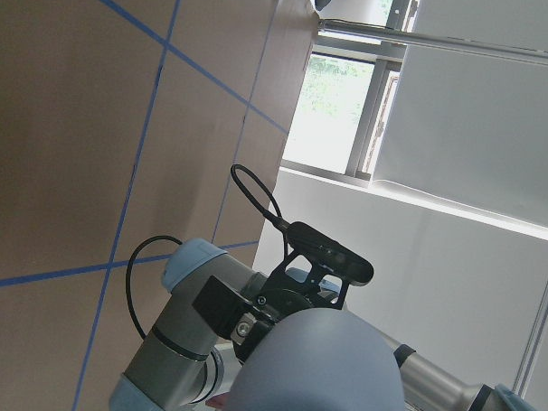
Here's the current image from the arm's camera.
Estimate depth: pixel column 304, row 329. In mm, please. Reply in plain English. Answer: The estimated depth of pixel column 304, row 329 from the camera is 225 mm.
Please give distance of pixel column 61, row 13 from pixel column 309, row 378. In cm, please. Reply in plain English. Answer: Going straight from pixel column 61, row 13 to pixel column 309, row 378 covers 53.4 cm.
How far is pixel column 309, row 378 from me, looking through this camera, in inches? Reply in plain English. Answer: Pixel column 309, row 378 is at a depth of 7.3 in.
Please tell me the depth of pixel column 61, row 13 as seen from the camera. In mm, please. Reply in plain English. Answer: The range from the camera to pixel column 61, row 13 is 517 mm.
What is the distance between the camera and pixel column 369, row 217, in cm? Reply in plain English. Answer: Pixel column 369, row 217 lies at roughly 243.7 cm from the camera.
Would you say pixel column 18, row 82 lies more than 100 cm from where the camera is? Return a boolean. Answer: false
